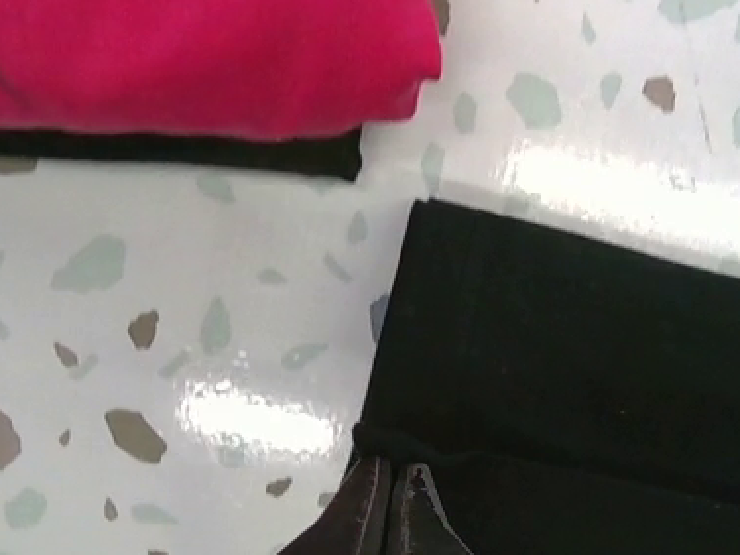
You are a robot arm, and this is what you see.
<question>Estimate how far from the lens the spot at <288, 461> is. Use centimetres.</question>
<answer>~23.5cm.</answer>
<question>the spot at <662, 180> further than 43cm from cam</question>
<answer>No.</answer>
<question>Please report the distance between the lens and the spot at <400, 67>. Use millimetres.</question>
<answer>~167mm.</answer>
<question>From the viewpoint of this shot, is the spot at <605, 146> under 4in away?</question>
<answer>No.</answer>
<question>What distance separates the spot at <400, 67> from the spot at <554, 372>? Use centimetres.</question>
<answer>~10.4cm.</answer>
